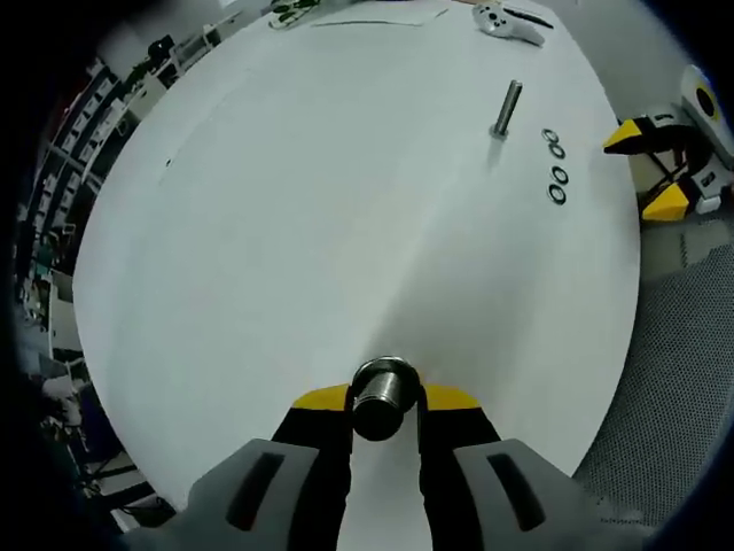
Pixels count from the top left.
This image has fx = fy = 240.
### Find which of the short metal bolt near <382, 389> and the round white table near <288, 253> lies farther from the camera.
Ranking the short metal bolt near <382, 389> and the round white table near <288, 253> by depth, the farther comes out as the round white table.

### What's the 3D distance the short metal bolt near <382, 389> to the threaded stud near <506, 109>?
The actual distance between the short metal bolt near <382, 389> and the threaded stud near <506, 109> is close to 21.2 centimeters.

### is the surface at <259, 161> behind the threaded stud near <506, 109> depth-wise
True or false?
True.

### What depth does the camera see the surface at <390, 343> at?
The surface at <390, 343> lies at roughly 14.8 centimeters from the camera.

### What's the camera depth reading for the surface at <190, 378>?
The surface at <190, 378> sits 15.6 centimeters from the camera.

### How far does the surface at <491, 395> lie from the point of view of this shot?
The camera is separated from the surface at <491, 395> by 13.4 centimeters.

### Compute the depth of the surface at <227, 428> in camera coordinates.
The picture puts the surface at <227, 428> at a depth of 14.4 centimeters.

